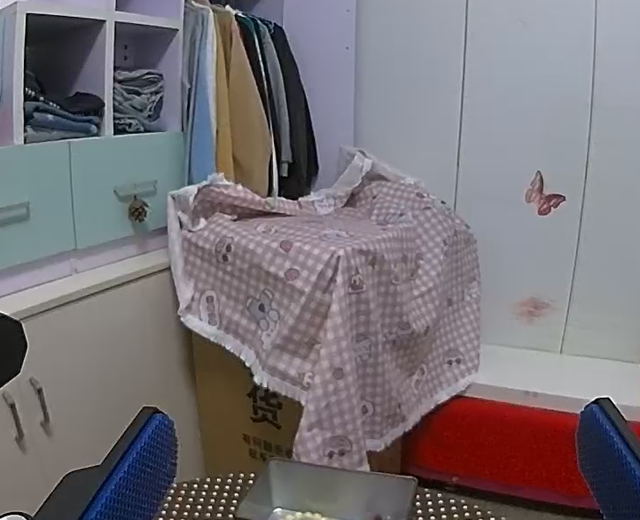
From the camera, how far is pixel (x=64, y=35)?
116 cm.

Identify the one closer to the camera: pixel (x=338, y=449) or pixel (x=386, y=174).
Pixel (x=338, y=449).

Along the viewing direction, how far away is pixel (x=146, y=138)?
127 cm.

